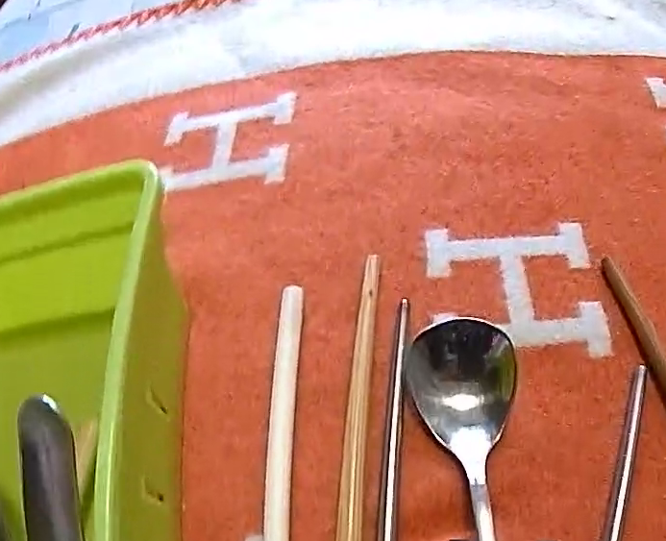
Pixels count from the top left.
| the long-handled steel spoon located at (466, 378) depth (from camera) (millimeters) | 134 |
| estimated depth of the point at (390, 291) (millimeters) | 155 |
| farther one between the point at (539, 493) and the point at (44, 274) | point at (44, 274) |
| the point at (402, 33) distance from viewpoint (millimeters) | 223 |
